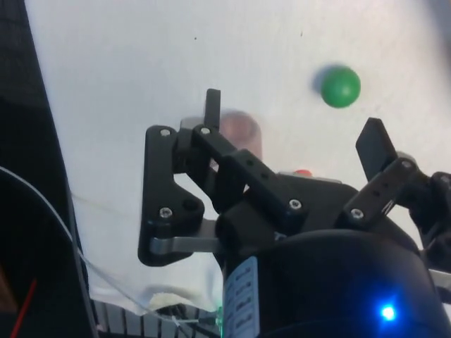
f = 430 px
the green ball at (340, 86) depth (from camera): 45.8cm
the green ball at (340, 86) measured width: 4.1cm
